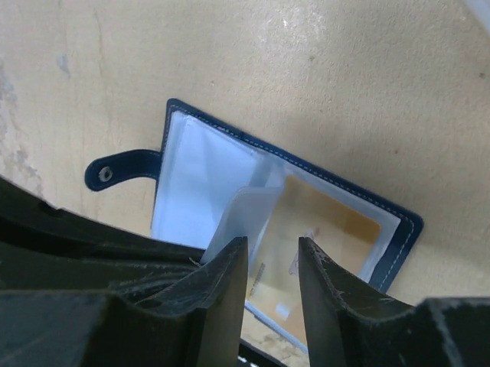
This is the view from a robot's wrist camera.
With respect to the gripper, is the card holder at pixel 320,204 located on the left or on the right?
Right.
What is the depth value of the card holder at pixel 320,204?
~0.174 meters.
